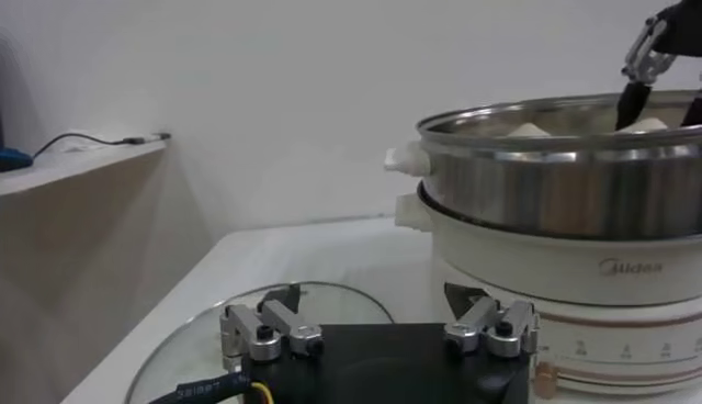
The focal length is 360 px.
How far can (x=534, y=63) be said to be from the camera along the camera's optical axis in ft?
2.098

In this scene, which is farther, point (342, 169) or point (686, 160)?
point (342, 169)

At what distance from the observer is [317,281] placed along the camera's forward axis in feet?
1.729

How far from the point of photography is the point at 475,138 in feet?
0.918

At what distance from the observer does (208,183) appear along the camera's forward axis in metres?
0.755

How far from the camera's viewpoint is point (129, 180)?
0.761 metres

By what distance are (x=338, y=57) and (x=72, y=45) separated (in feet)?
1.685

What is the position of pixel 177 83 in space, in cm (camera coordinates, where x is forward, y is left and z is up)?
(69.5, 34.5, 23.6)

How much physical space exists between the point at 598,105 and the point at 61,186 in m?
0.996

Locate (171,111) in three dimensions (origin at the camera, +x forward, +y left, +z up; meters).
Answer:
(0.712, 0.364, 0.187)

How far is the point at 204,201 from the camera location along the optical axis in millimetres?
767

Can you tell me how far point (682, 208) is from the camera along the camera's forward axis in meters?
0.232

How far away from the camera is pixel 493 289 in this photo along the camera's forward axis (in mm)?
317

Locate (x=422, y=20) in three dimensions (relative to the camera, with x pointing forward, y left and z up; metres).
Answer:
(0.629, -0.120, 0.324)

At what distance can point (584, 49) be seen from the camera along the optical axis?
627mm

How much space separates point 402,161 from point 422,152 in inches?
0.89

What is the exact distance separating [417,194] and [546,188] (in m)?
0.156

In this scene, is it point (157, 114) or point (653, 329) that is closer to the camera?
point (653, 329)

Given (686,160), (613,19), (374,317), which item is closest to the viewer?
(686,160)

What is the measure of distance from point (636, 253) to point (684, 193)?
4.7cm

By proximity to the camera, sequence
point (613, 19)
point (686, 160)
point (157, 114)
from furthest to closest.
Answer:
point (157, 114) > point (613, 19) > point (686, 160)

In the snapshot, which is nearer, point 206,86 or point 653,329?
point 653,329

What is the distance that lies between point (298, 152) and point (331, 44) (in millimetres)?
210
